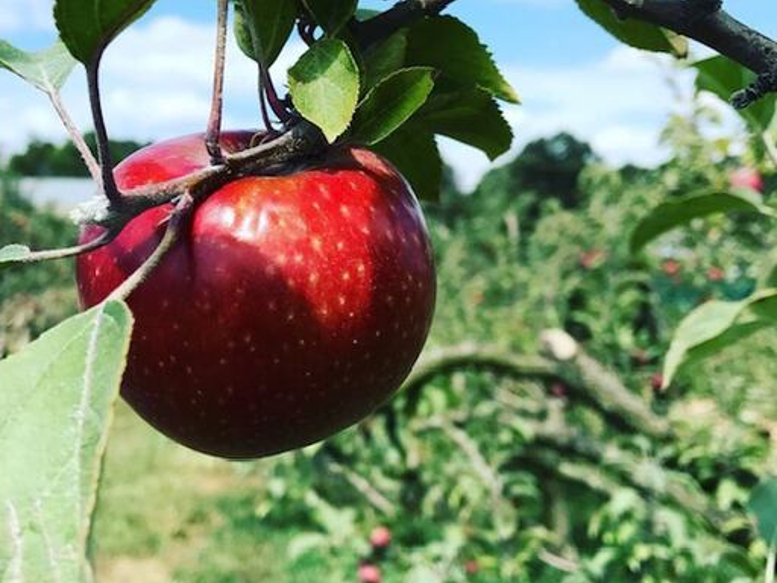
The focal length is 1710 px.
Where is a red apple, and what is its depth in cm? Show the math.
Location: (269, 299)
Opposite edges: (129, 351), (427, 242)
Span in pixels = sqrt((427 - 129)^2 + (351 - 242)^2) = 317 px
Physical span: about 8.3 cm
Depth = focal length * physical span / span in pixels = 1710 * 8.3 / 317 = 44.8 cm
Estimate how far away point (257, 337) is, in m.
0.439
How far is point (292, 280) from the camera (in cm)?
44.3
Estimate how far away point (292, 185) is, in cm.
45.0
